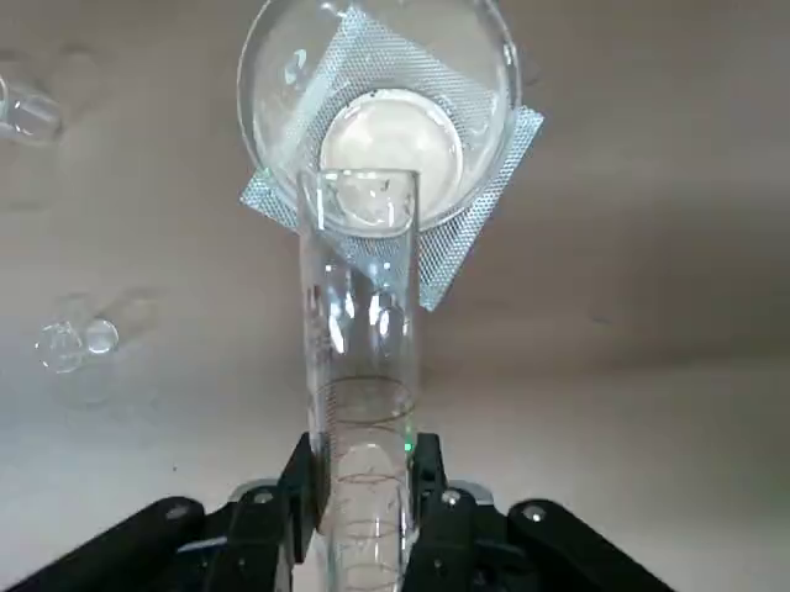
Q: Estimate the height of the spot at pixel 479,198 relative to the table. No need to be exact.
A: Its height is 13cm.
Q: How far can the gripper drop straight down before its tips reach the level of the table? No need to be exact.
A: I'd estimate 26cm.
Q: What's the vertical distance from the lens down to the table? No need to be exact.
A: It's 41cm up.
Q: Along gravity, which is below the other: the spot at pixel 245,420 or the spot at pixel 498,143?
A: The spot at pixel 245,420 is lower.
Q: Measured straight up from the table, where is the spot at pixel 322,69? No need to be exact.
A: It's 14cm up.
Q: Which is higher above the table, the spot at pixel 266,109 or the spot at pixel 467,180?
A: It's the spot at pixel 266,109.
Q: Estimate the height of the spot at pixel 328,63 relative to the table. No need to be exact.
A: Its height is 14cm.
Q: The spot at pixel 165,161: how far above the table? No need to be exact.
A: Its height is 0cm.
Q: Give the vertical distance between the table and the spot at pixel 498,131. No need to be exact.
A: Its height is 14cm.
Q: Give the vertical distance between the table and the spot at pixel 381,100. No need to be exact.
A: Its height is 13cm.
